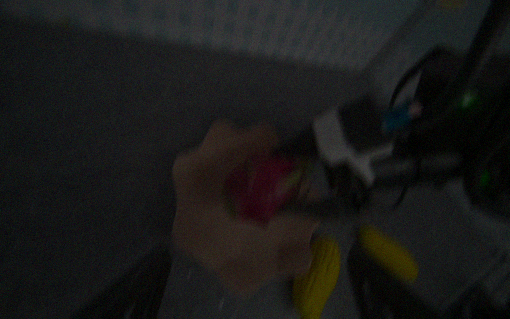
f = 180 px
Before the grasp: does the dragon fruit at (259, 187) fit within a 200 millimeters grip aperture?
Yep
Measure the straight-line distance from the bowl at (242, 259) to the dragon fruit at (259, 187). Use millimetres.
Roughly 122 millimeters in a straight line.
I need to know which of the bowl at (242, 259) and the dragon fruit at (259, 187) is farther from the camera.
The bowl.
